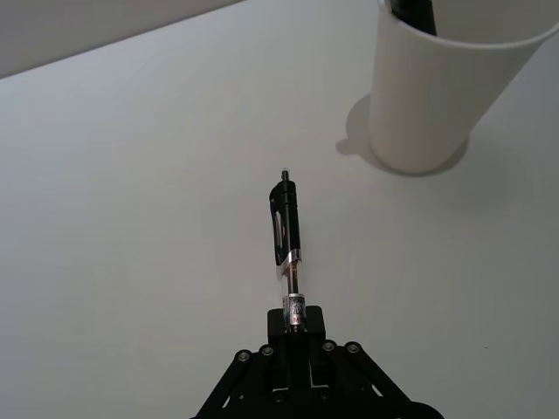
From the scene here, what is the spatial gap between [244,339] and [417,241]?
12.8cm

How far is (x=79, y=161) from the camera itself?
266mm

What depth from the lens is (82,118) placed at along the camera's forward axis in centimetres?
28.6

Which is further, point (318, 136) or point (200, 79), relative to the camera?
point (200, 79)

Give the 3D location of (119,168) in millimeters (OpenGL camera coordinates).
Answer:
(-124, 28, -262)

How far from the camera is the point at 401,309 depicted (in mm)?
210

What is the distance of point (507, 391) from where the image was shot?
189 mm

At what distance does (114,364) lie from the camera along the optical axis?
0.20 metres

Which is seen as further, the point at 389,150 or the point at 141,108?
the point at 141,108

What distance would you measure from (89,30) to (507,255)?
397 mm

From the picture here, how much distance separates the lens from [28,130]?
0.28 meters

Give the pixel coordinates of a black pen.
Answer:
[286,235]

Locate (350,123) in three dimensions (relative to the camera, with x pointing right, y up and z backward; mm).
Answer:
(56, 65, -275)

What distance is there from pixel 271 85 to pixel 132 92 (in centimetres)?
12.1

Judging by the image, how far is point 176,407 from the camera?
0.19m

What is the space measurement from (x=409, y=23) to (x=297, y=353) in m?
0.16

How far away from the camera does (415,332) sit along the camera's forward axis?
0.669ft

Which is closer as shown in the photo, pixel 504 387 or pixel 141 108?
pixel 504 387
